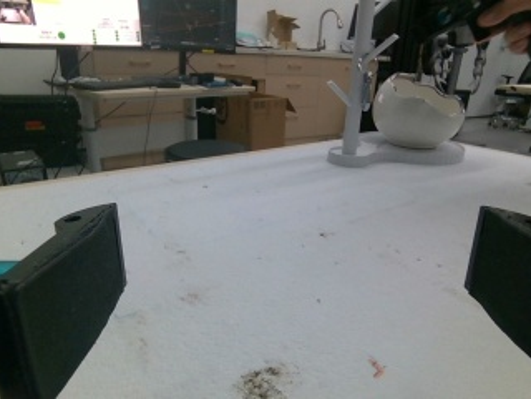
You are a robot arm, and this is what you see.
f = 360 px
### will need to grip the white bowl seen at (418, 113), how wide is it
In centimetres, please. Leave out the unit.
12.4

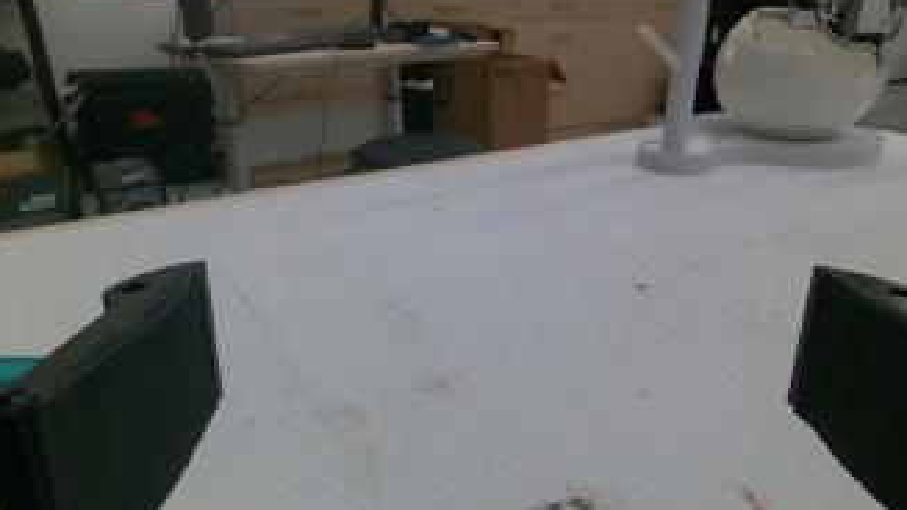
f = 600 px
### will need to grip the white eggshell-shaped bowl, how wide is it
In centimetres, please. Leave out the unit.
12.6

